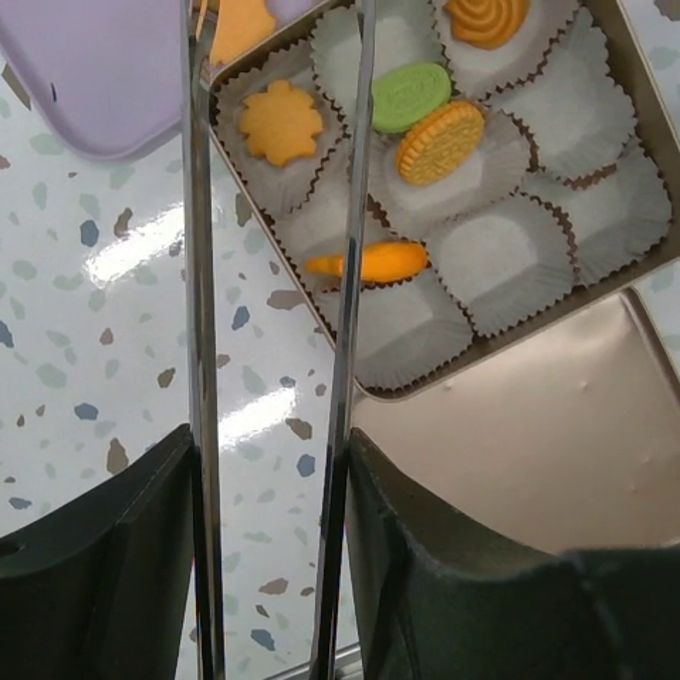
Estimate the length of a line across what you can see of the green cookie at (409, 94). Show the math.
Real size: about 3.9 cm
Opposite edges: (373, 113), (447, 76)
Size in the image = sqrt((447 - 373)^2 + (113 - 76)^2) = 83 px
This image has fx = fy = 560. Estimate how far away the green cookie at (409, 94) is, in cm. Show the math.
Depth = focal length * real size / size in the image = 560 * 3.9 / 83 = 26.3 cm
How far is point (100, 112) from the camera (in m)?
0.312
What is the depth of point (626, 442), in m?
0.336
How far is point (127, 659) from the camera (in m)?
0.078
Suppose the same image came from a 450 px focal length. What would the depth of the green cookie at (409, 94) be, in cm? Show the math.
Depth = focal length * real size / size in the image = 450 * 3.9 / 83 = 21.1 cm
